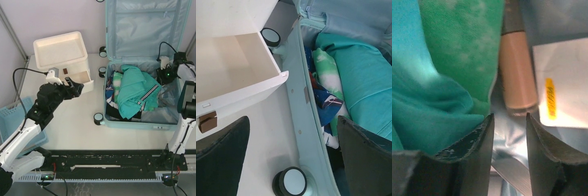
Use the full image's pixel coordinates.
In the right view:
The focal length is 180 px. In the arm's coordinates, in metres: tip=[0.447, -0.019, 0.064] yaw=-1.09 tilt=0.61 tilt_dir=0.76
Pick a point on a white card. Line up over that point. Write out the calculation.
White card: pixel (586, 81)
Where the gripper would land: (511, 116)
Offset right in the image ≈ 0.062 m
Offset up in the image ≈ 0.030 m
Image right, in the arm's axes = (cos(yaw), sin(yaw)) = (cos(-1.09), sin(-1.09)) = (0.462, -0.887)
Image up, in the arm's axes = (-sin(yaw), cos(yaw)) = (0.887, 0.462)
Move = offset right × image right + offset up × image up = 0.062 × (0.462, -0.887) + 0.030 × (0.887, 0.462) = (0.055, -0.041) m
Target = tip + move = (0.447, -0.019) + (0.055, -0.041) = (0.502, -0.060) m
Distance to move = √(0.055² + (-0.041)²) = 0.069 m
Lined up before moving (within 0.02 m)? 0.069 ≥ 0.02, so no
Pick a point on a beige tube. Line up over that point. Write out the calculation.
Beige tube: pixel (517, 77)
Where the gripper would land: (511, 116)
Offset right in the image ≈ 0.005 m
Offset up in the image ≈ 0.033 m
Image right, in the arm's axes = (cos(yaw), sin(yaw)) = (cos(-1.09), sin(-1.09)) = (0.462, -0.887)
Image up, in the arm's axes = (-sin(yaw), cos(yaw)) = (0.887, 0.462)
Move = offset right × image right + offset up × image up = 0.005 × (0.462, -0.887) + 0.033 × (0.887, 0.462) = (0.032, 0.011) m
Target = tip + move = (0.447, -0.019) + (0.032, 0.011) = (0.479, -0.008) m
Distance to move = √(0.032² + 0.011²) = 0.034 m
Lined up before moving (within 0.02 m)? 0.034 ≥ 0.02, so no
